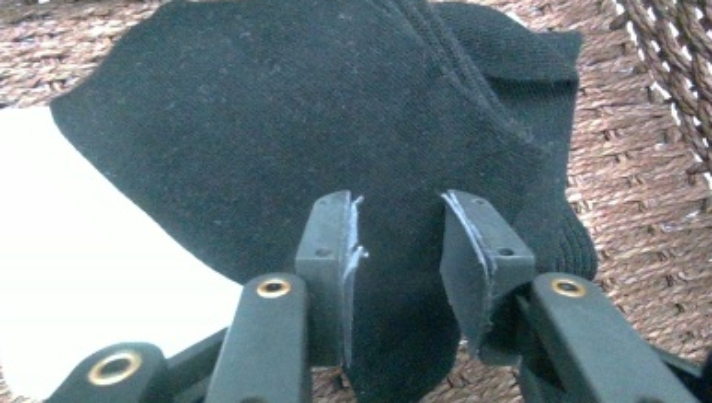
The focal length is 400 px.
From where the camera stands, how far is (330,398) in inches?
5.96

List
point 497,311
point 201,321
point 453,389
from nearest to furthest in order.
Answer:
point 497,311, point 201,321, point 453,389

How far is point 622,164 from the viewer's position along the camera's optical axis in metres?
0.182

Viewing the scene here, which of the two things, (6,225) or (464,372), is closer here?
(6,225)

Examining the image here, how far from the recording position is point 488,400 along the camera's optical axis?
155mm

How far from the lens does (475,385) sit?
15.6 cm

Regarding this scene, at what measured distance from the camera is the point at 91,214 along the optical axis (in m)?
0.121

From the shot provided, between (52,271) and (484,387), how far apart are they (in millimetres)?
156

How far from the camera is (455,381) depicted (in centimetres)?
15.5

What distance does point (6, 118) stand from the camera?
11.7 cm

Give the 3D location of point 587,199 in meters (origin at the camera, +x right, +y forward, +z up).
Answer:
(0.104, 0.177, 0.001)

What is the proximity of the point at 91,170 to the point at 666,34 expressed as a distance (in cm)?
23.6

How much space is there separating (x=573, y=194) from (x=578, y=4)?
0.102 meters

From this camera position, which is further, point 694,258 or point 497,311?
point 694,258

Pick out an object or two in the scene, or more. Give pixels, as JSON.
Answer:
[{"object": "black sock", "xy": [321, 135]}]

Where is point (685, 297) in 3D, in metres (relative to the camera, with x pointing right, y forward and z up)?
(0.143, 0.170, -0.041)

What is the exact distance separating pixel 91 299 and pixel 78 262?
0.040 ft

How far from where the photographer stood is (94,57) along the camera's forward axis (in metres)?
0.174
